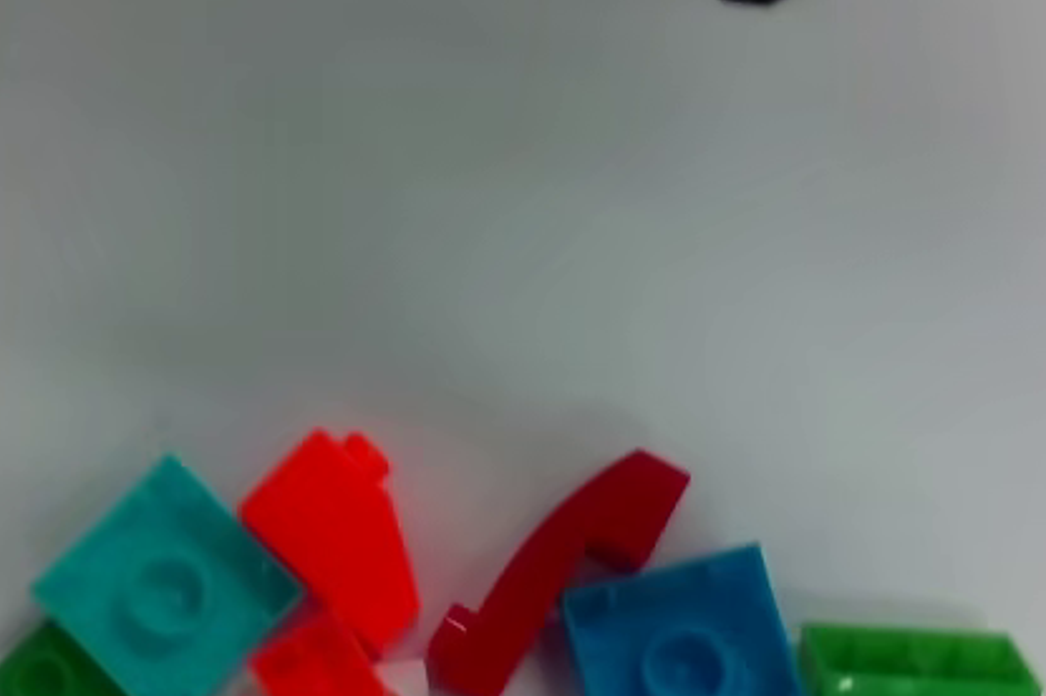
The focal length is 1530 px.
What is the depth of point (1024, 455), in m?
0.247
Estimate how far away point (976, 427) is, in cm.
24.8
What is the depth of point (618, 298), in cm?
25.5
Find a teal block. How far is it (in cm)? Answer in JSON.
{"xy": [167, 591], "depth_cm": 24.1}
